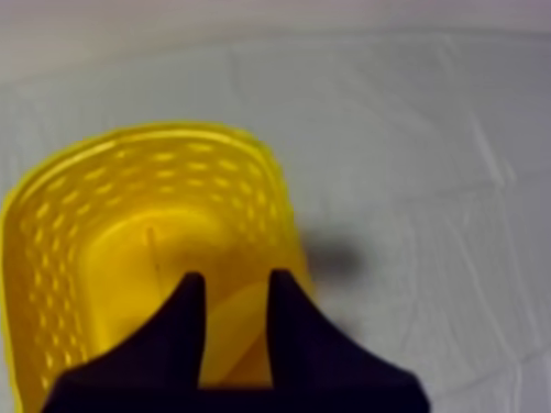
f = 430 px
<question>Say the depth of the yellow basket at (147, 133). A rough figure will do.</question>
<answer>26 cm.</answer>
<question>Find the depth of pixel (518, 145). A rough figure will do.</question>
<answer>42 cm.</answer>
<question>What's the range from the camera to pixel (486, 118)? A rough figure will do.</question>
<answer>42 cm.</answer>
<question>Depth-wise, pixel (448, 277) or pixel (360, 82): which comes first?</question>
<answer>Pixel (448, 277).</answer>
<question>How long would a straight line from pixel (321, 93) to pixel (24, 92) be? A rough figure will do.</question>
<answer>29 cm.</answer>
<question>Camera distance of pixel (321, 93)? A rough figure will do.</question>
<answer>40 cm.</answer>
<question>Estimate how far from the lens pixel (24, 92) is. A rough figure will do.</question>
<answer>36 cm.</answer>
<question>What is the distance between the camera and pixel (439, 179)? A rough figure will do.</question>
<answer>39 cm.</answer>
